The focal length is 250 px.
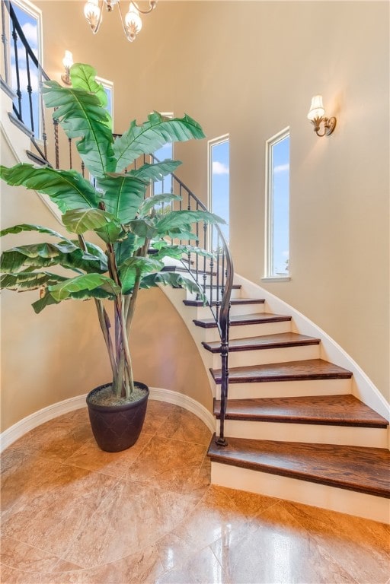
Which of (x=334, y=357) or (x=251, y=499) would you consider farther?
(x=334, y=357)

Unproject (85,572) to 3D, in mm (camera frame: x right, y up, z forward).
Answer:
(-507, -1302, 1138)

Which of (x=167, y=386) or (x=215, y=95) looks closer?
(x=167, y=386)

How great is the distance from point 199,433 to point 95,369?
1.30 m

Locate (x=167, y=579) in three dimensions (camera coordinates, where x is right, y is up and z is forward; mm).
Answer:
(-127, -1315, 1118)

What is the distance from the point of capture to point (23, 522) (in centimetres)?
138

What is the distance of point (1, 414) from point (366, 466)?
2658 millimetres

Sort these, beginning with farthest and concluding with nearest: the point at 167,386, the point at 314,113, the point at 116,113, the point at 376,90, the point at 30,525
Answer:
the point at 116,113 > the point at 167,386 > the point at 314,113 > the point at 376,90 > the point at 30,525

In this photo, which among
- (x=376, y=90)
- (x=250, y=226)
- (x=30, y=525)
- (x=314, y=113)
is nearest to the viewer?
(x=30, y=525)

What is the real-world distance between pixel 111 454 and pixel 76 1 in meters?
5.77

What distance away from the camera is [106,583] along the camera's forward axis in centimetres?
109

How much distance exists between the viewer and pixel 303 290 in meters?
2.63

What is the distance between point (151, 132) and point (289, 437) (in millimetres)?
2265

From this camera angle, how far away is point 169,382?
2797mm

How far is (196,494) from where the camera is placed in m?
1.56

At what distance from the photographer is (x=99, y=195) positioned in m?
1.58

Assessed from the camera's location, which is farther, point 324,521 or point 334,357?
point 334,357

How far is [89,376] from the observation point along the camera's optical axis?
267 centimetres

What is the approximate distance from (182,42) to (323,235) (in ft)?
13.8

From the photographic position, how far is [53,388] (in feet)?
7.96

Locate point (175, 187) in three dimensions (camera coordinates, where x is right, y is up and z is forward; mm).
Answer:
(-314, 1693, 3963)

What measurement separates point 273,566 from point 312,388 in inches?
44.2

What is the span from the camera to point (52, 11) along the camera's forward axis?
3357 millimetres
